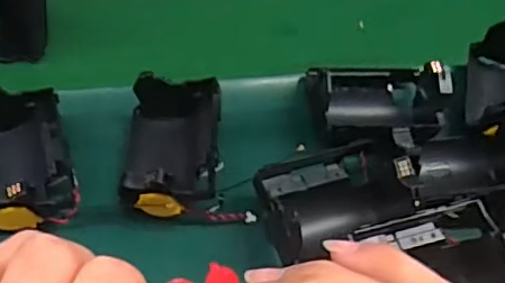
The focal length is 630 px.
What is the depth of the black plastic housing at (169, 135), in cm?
33.1
